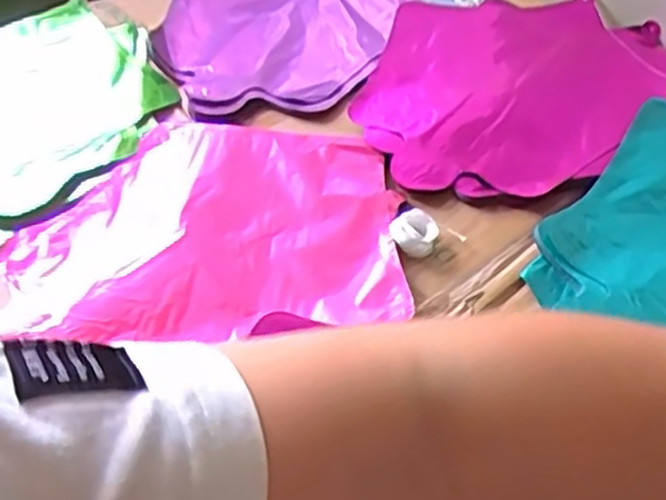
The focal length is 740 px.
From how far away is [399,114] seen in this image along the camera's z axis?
1.758 ft

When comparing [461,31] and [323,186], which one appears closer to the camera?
[323,186]

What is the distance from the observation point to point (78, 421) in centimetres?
17.3

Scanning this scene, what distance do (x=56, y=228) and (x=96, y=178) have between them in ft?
0.178

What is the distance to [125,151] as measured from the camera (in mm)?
529

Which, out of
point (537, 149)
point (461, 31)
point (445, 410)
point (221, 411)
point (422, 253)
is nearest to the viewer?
point (221, 411)

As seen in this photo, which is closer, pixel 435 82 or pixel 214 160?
pixel 214 160

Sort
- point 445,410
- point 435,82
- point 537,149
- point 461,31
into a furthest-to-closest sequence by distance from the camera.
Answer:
point 461,31, point 435,82, point 537,149, point 445,410

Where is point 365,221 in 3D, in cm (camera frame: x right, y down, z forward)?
(2.1, -1.8, 46.4)

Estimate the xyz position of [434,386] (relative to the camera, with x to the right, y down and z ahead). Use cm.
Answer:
(2.9, 4.0, 21.1)

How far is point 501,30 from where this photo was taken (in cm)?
63.9

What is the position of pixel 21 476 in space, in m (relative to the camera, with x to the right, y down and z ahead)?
(-0.066, 0.048, 0.160)

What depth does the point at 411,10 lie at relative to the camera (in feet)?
2.156

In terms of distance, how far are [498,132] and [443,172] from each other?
60 mm

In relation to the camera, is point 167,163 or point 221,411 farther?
point 167,163

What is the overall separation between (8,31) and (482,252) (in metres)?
0.491

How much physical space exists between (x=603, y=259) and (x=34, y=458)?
1.172ft

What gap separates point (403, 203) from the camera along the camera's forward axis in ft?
1.584

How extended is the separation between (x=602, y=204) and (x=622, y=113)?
3.68 inches

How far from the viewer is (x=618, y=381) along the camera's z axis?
0.217 meters

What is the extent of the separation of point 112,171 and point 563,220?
12.03 inches

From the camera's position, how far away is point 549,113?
1.758ft

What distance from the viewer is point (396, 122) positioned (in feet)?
1.744
